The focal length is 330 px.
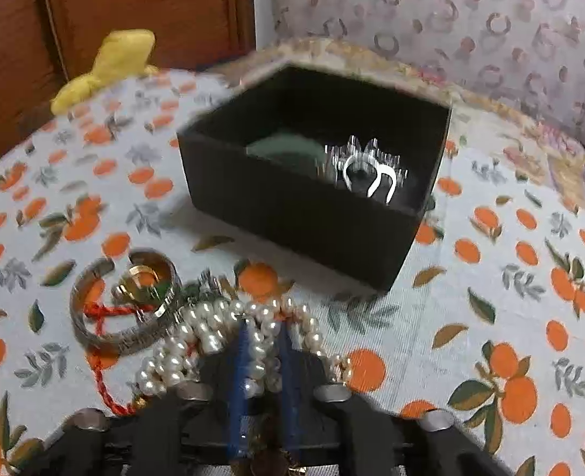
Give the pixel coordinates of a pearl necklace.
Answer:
[205,340]

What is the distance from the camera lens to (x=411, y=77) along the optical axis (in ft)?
3.635

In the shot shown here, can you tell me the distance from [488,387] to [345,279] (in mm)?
96

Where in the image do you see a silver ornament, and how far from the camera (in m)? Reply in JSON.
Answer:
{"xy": [367, 167], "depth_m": 0.219}

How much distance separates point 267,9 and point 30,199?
7.343 feet

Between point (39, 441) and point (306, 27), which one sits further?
point (306, 27)

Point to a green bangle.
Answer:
(281, 149)

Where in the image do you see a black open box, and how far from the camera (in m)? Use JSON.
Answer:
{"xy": [308, 184], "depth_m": 0.140}

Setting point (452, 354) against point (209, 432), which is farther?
point (452, 354)

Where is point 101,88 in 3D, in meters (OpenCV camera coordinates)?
(-0.331, -0.270, 0.472)

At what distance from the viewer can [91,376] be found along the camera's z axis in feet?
0.418

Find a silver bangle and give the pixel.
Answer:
(119, 308)

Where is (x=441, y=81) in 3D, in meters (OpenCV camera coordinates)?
(0.596, -0.610, 1.107)

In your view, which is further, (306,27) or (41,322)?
(306,27)

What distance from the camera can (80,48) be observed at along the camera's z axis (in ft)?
2.003

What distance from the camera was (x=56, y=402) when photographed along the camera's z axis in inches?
4.52

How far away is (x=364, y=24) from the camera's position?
1687mm

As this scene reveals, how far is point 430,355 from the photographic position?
5.63 inches

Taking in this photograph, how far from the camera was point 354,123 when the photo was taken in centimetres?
23.8

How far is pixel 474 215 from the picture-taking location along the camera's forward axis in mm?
209

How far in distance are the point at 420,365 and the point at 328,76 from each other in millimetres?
200

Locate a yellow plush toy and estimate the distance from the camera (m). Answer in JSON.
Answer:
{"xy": [114, 60], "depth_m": 0.459}

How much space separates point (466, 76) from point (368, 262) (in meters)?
2.003
